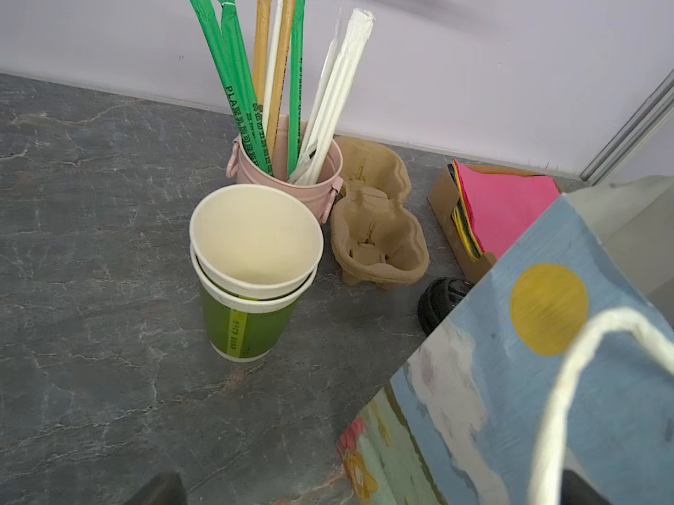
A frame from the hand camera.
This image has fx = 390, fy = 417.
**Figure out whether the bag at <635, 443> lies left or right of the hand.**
Right.

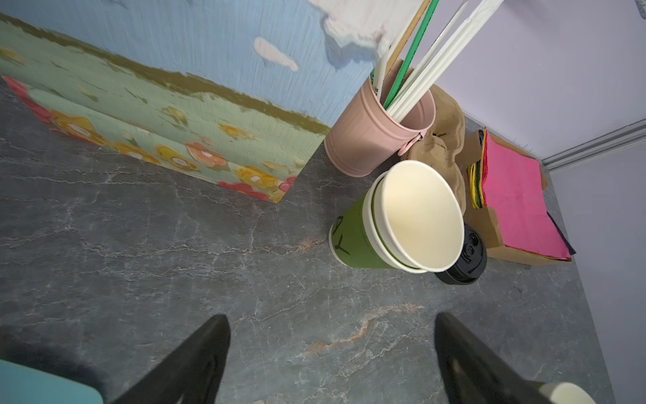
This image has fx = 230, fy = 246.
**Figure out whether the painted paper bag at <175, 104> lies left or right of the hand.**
Left.

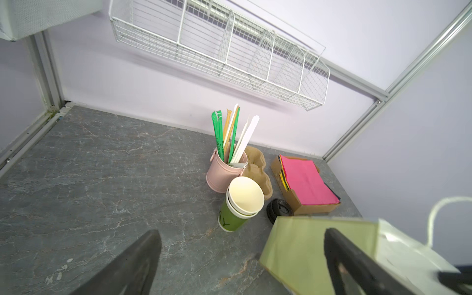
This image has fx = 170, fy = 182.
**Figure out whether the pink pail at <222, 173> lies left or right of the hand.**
Left.

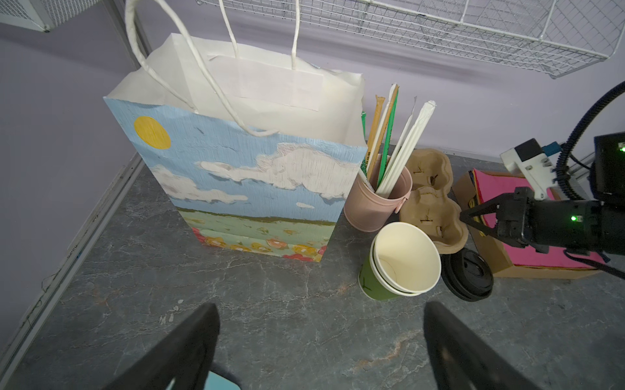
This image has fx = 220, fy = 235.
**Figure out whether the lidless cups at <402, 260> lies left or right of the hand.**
Right.

